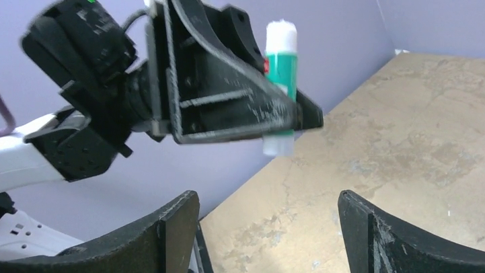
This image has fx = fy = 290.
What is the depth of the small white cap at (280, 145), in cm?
16.4
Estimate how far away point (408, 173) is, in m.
0.499
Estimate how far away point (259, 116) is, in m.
0.164
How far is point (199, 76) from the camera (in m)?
0.193
